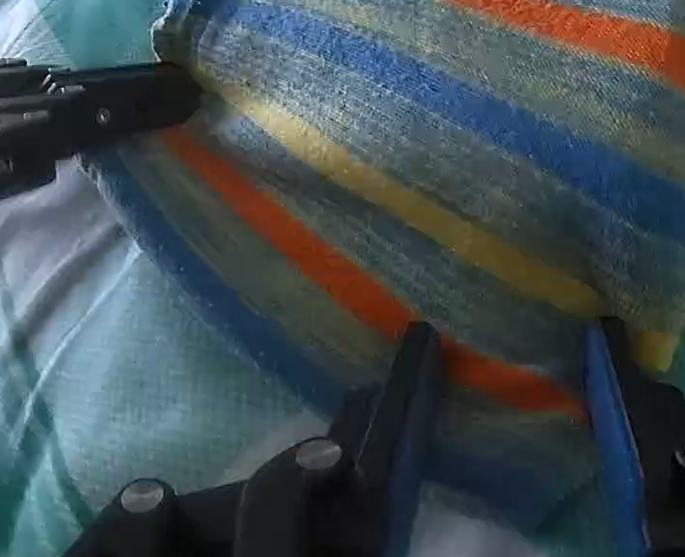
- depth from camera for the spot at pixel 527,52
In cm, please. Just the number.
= 11.3
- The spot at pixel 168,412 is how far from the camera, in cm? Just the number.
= 14.0
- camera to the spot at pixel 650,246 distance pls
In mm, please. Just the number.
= 95
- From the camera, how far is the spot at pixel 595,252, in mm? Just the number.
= 100
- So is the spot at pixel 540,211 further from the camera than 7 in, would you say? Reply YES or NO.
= NO
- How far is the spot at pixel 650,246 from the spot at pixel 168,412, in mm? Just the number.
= 115
